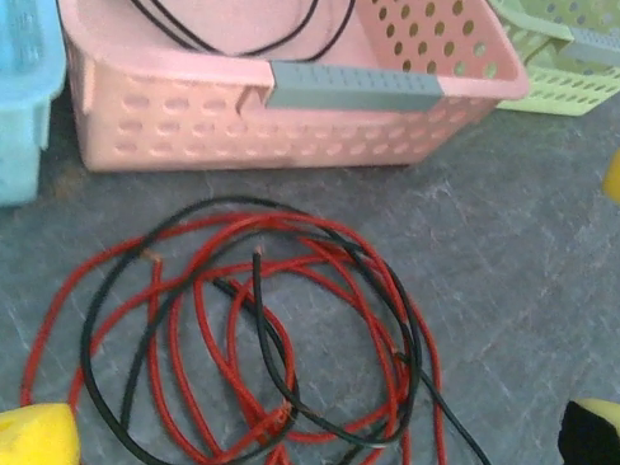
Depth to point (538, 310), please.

11.9 inches

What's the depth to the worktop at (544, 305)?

12.0 inches

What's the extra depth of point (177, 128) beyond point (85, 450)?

1.1 inches

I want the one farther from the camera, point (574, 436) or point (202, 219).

point (202, 219)

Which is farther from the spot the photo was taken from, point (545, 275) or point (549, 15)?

point (549, 15)

